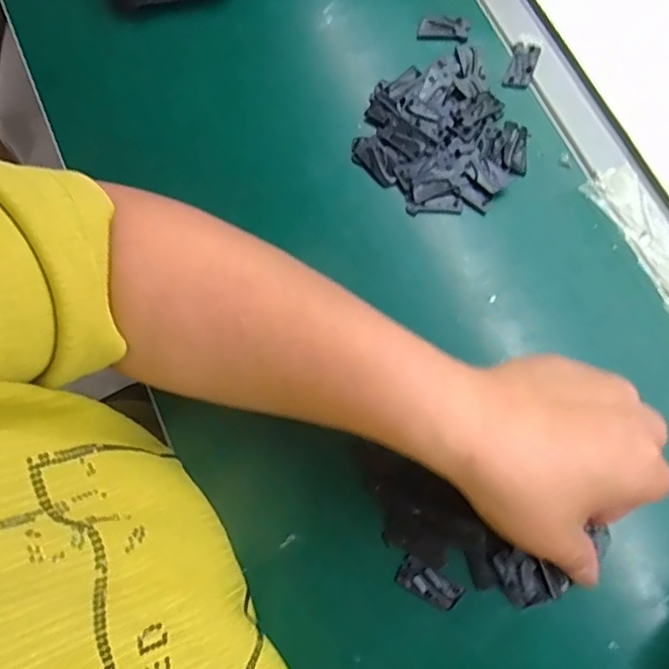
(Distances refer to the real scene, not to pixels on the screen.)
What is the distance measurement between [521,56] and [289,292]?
0.826 feet

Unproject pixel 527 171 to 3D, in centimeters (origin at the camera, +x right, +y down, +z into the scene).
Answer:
(12.2, -10.2, 36.8)

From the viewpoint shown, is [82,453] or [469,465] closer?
[82,453]

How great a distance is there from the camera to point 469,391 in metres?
0.253

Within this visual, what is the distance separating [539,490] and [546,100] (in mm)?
261

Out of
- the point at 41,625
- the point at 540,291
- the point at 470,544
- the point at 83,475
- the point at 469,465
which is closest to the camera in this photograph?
the point at 41,625

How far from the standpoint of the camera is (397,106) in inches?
14.67

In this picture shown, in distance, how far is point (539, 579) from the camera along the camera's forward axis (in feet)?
1.017

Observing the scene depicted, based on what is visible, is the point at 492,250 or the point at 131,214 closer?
the point at 131,214

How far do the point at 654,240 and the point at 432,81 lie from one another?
0.555ft

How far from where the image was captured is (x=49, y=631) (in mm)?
176

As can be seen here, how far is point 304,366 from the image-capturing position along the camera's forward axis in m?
0.257

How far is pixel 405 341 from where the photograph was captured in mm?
262

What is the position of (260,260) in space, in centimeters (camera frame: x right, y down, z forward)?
(-3.4, -3.4, 26.7)

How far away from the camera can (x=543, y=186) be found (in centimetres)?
36.7

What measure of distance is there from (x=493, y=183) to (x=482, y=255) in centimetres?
4.4

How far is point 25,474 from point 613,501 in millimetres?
238

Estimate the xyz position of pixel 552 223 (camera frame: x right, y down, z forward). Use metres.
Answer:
(0.135, -0.069, 0.362)

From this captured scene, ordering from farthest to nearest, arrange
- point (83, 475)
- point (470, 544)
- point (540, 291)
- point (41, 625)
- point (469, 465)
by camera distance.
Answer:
point (540, 291) → point (470, 544) → point (469, 465) → point (83, 475) → point (41, 625)

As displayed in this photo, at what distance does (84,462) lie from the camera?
8.36 inches

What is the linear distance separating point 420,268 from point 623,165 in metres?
0.144

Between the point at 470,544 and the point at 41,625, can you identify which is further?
the point at 470,544

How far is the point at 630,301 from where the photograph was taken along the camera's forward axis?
0.347 meters
